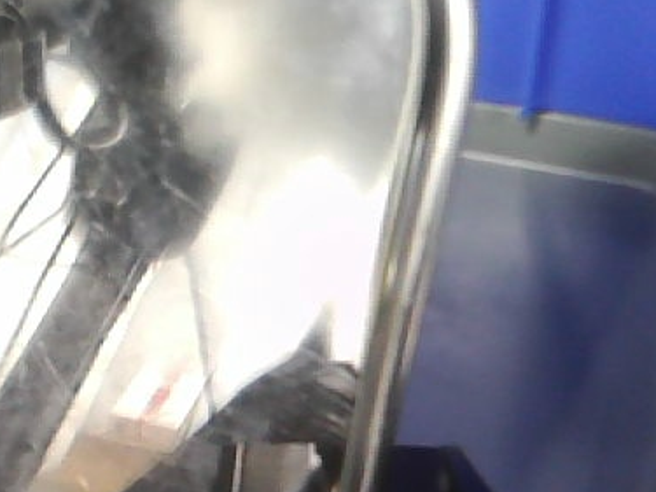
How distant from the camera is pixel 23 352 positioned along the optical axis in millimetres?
182

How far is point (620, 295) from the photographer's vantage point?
0.890 ft

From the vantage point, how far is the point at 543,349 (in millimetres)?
272

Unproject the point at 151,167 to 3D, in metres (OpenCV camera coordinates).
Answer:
(-0.032, -0.014, 0.156)

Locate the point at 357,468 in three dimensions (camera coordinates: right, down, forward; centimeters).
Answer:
(0.4, 2.7, 10.3)

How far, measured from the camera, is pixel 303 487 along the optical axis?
0.339ft

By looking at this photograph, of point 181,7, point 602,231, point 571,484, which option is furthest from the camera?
point 602,231

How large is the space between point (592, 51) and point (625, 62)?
11 millimetres

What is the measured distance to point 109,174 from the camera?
0.530 feet

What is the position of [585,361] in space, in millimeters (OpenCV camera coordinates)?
(78, 35, 261)

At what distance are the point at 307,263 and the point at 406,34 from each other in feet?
0.134

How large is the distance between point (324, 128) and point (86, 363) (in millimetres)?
74

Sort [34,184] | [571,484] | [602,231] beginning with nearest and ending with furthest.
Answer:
[34,184], [571,484], [602,231]

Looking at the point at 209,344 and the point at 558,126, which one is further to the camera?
the point at 558,126

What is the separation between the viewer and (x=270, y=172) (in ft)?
0.469

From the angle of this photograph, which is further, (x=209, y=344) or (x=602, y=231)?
(x=602, y=231)

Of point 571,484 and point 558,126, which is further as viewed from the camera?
point 558,126

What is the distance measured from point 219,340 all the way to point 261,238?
21 millimetres

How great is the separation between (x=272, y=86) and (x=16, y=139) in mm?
61

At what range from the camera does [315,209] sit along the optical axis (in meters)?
0.139

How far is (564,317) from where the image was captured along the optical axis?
27.7 cm

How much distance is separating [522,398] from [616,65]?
11.4 cm

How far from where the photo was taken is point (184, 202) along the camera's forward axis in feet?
0.507
